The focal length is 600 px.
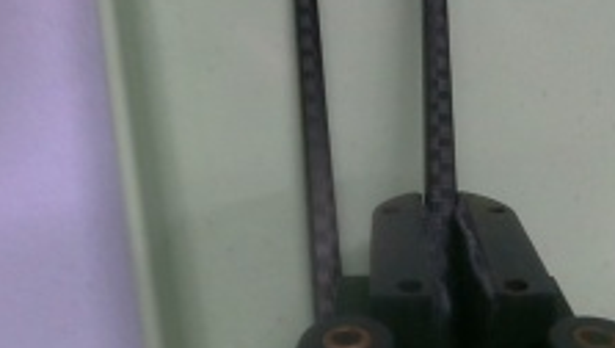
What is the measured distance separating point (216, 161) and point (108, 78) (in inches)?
1.04

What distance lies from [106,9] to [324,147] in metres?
0.047

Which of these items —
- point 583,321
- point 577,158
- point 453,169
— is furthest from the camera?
point 577,158

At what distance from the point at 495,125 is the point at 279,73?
0.047m

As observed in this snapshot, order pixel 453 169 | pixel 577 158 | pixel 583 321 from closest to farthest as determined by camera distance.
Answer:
pixel 583 321 < pixel 453 169 < pixel 577 158

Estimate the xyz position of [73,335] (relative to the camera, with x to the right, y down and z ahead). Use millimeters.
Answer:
(-39, 27, 104)

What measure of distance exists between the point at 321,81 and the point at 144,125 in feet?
0.115

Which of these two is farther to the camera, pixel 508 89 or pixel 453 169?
pixel 508 89

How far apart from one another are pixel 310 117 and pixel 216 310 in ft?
0.135

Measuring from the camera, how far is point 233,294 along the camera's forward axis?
107 millimetres

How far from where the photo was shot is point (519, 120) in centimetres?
12.8

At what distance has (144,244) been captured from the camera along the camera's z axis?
10.6 centimetres

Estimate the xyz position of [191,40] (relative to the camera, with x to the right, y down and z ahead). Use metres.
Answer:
(-0.022, -0.026, 0.123)

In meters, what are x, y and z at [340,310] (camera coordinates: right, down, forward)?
(0.005, 0.018, 0.079)

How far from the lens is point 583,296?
0.380 ft

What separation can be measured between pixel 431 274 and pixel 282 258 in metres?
0.038

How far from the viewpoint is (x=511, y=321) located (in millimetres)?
69

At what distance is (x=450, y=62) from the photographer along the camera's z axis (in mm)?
130

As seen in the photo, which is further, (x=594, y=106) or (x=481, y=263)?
(x=594, y=106)

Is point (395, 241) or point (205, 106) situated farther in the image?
point (205, 106)

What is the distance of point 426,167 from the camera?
108mm

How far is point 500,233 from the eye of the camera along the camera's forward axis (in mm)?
84

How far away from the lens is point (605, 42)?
13.9cm
